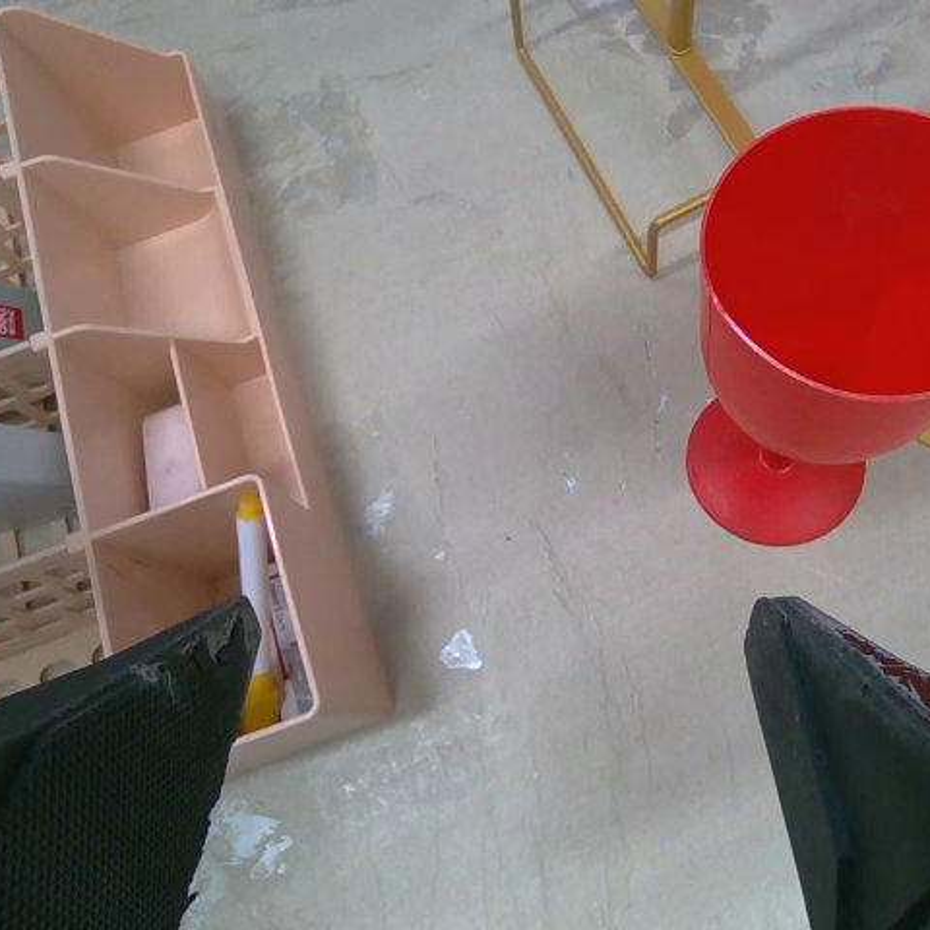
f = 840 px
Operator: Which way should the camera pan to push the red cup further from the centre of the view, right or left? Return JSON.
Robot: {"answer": "left"}
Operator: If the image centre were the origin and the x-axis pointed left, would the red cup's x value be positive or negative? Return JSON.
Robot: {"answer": "negative"}
